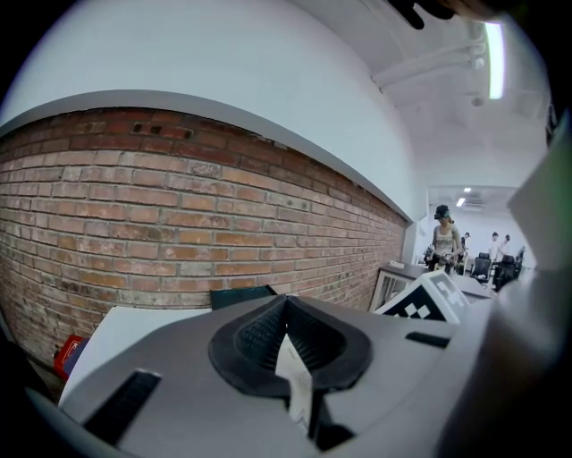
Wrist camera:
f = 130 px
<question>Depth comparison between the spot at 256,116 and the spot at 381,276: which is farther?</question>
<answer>The spot at 381,276.</answer>
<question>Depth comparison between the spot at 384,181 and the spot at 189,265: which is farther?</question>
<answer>The spot at 384,181.</answer>
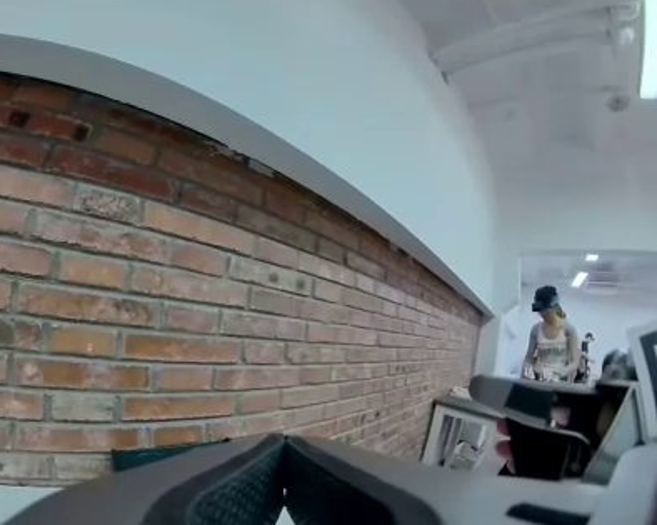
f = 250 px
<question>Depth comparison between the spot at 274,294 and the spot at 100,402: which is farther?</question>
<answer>The spot at 274,294.</answer>
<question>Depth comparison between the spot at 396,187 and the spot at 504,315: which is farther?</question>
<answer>The spot at 504,315.</answer>
